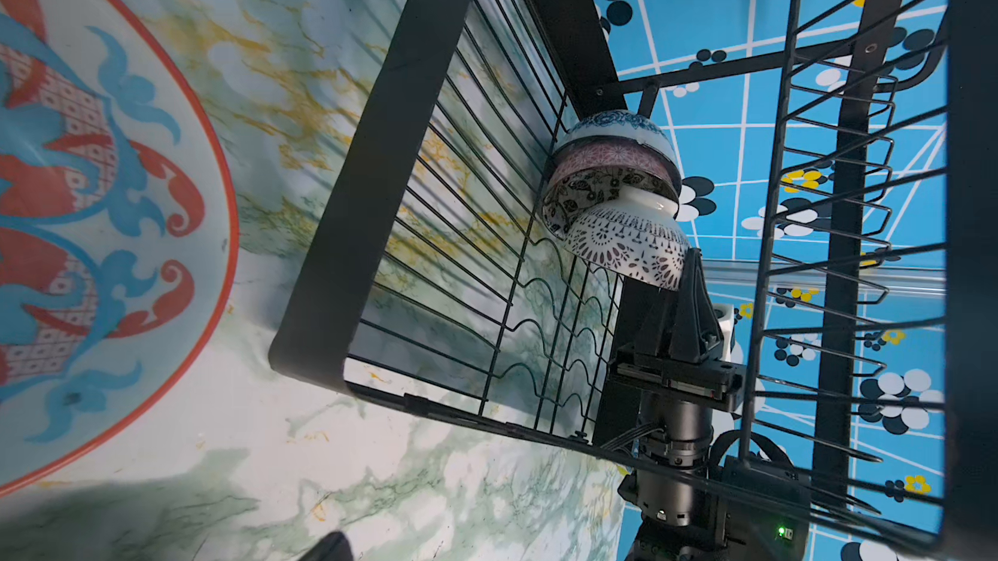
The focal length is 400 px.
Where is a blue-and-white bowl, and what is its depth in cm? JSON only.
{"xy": [618, 127], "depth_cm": 31.9}
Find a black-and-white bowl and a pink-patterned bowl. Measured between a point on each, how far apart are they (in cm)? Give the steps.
Black-and-white bowl: pixel (631, 247), depth ≈ 30.4 cm
Pink-patterned bowl: pixel (611, 161), depth ≈ 30.9 cm
Offset across the image ≈ 6.5 cm
Depth offset = 30.9 - 30.4 = 0.5 cm
Total distance = sqrt(offset across the image^2 + depth offset^2) = sqrt(6.5^2 + 0.5^2) = 6.5 cm
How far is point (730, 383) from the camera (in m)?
0.276
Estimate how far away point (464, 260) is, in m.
0.302
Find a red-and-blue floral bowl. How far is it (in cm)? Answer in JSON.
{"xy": [70, 204], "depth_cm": 12.2}
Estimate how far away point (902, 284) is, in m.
0.709
